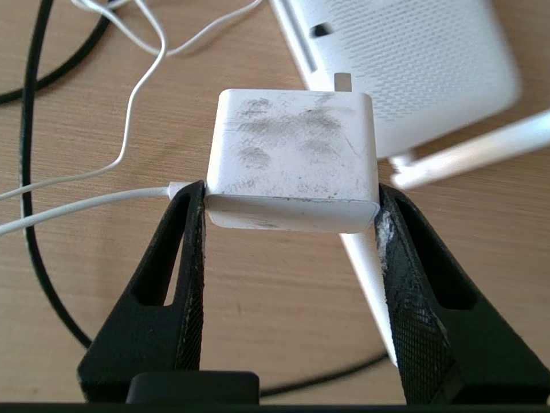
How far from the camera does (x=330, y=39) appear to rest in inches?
8.36

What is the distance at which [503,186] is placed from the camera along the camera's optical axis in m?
0.280

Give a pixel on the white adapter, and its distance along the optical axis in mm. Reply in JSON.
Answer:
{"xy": [293, 155], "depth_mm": 116}

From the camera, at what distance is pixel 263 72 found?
268mm

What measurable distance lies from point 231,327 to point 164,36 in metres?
0.207

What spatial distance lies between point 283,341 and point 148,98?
7.53 inches

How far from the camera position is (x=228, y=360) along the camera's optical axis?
0.242 m

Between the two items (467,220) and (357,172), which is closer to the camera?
(357,172)

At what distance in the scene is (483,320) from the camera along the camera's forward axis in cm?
8.0

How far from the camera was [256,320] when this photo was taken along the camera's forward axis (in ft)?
0.810

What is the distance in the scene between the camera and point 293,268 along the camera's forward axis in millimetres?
254

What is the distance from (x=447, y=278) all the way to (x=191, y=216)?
71mm

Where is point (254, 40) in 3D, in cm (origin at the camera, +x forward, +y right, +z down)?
(27.0, -1.6, -12.1)

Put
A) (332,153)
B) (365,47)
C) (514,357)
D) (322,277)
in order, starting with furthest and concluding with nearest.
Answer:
(322,277), (365,47), (332,153), (514,357)

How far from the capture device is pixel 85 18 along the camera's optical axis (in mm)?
256

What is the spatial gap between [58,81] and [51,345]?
7.03 inches

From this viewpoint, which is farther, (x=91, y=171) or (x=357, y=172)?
(x=91, y=171)

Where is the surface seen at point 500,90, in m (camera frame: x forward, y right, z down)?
(0.226, 0.134, -0.069)
